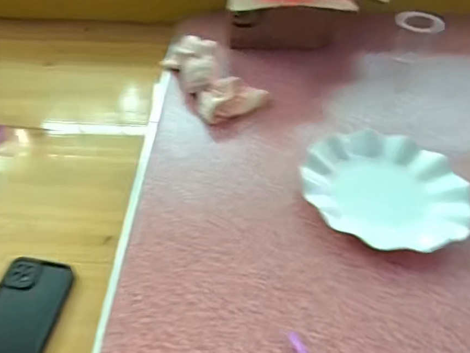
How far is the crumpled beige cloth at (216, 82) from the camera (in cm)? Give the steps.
Edge pixels: (173, 43), (245, 114)
Real span ≈ 16.4 cm
Span in the image = √((245 − 173)² + (114 − 43)²) = 101 px
Focal length ≈ 410 px
Distance = focal length × real span ÷ span in the image = 410 × 16.4 ÷ 101 = 66.6 cm
